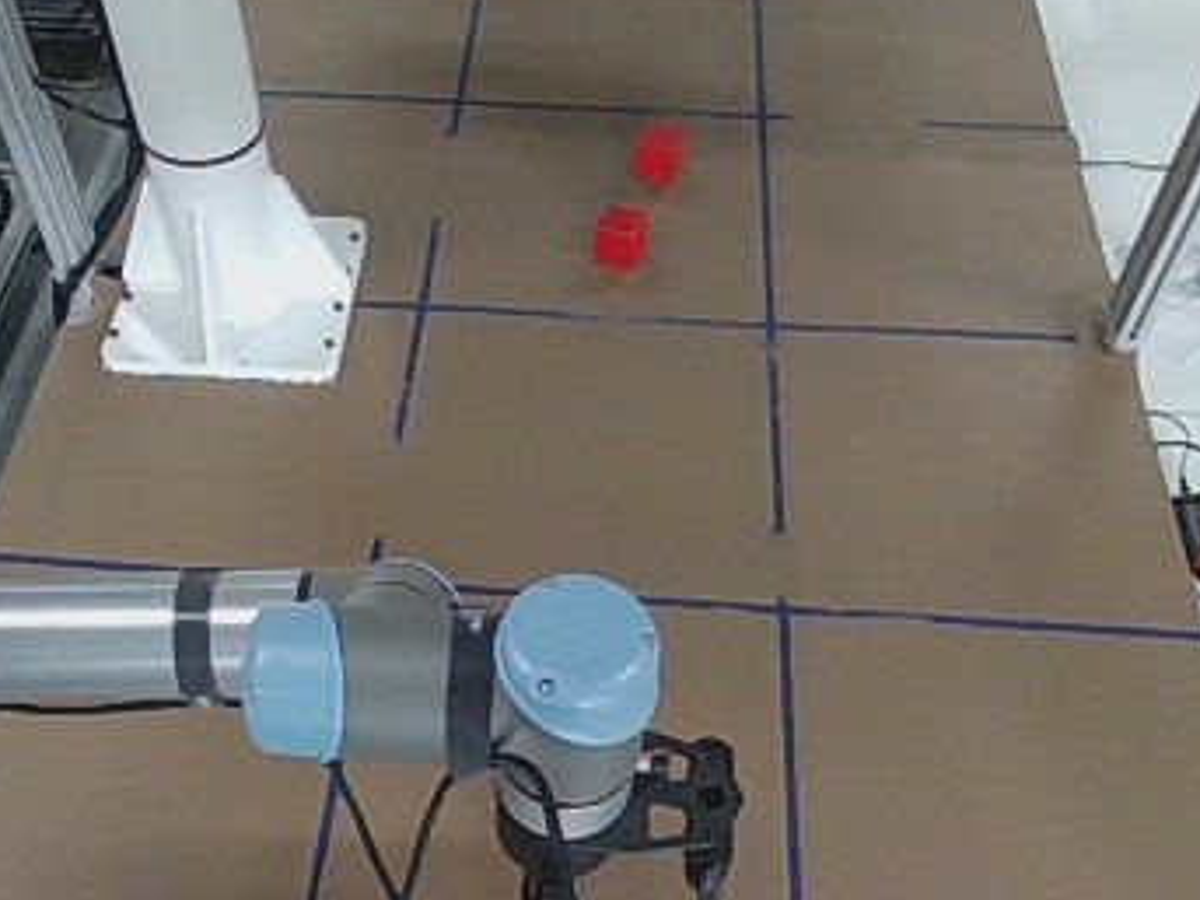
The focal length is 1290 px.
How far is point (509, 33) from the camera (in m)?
1.806
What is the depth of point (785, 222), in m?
1.572
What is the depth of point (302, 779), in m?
1.135
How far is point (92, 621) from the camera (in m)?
0.719
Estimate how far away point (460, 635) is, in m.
0.605
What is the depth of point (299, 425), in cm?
138.2
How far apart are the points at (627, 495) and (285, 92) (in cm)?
82.5
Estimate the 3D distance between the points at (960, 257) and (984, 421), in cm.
26.7
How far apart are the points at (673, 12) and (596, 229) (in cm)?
53.9
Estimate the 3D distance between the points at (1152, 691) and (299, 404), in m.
0.900
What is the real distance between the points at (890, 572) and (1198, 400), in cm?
57.3
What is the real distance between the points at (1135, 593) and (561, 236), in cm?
76.9
